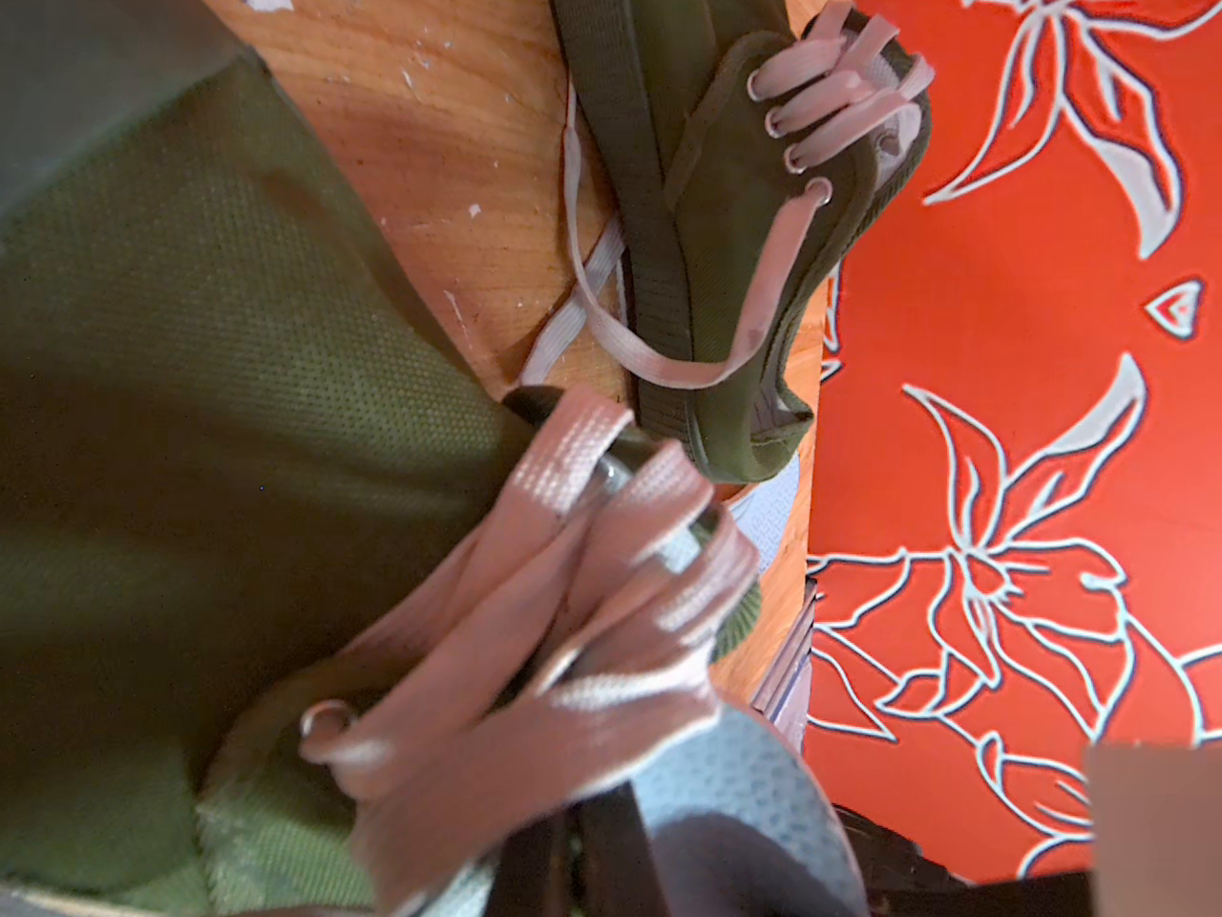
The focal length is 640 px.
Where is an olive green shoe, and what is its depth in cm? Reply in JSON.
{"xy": [721, 108], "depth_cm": 19.0}
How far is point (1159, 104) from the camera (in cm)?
50.5
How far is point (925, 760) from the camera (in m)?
0.675
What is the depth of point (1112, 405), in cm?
54.6
